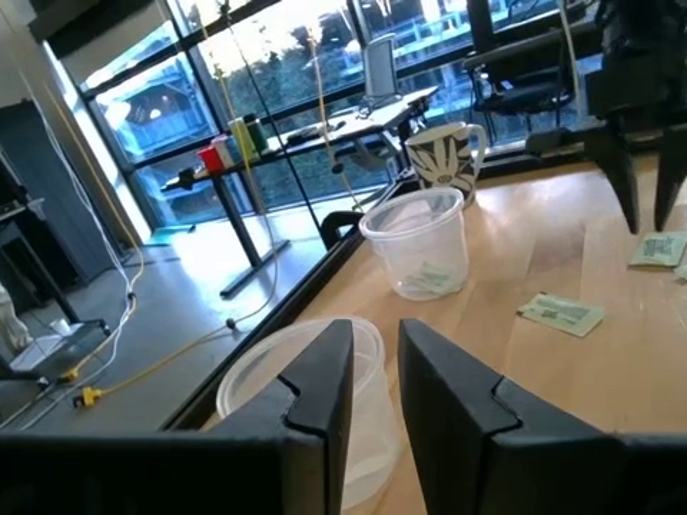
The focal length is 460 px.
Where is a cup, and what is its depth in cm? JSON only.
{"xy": [442, 162], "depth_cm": 61.6}
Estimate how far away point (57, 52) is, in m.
4.41
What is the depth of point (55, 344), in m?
2.99
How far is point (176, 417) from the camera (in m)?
0.41
